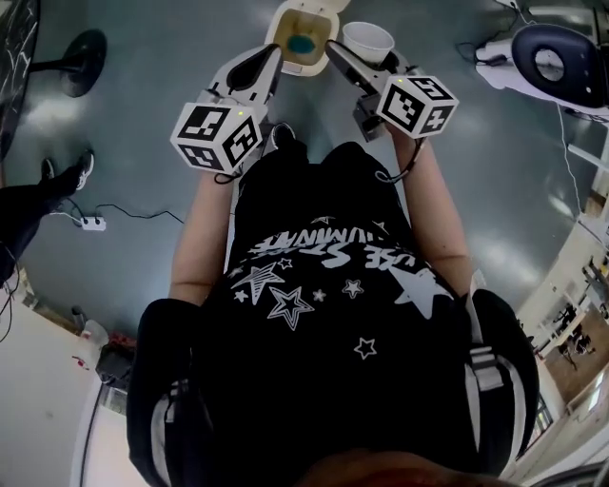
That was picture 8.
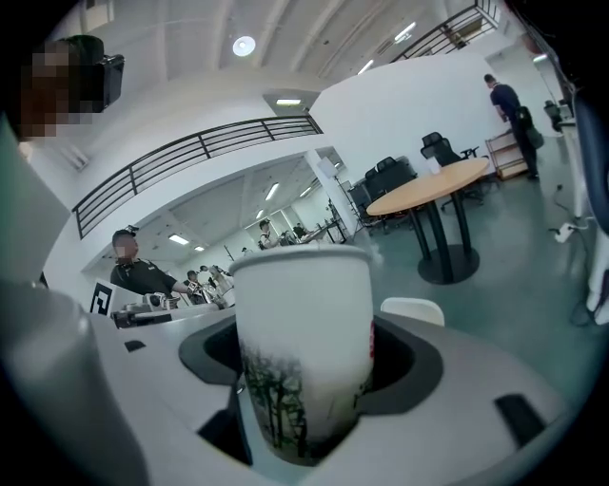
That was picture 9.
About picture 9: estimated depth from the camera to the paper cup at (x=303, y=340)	0.06 m.
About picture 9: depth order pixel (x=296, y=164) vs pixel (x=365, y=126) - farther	Pixel (x=296, y=164).
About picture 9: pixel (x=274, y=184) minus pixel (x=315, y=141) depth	0.76 m.
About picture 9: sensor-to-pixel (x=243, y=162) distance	2.35 m.
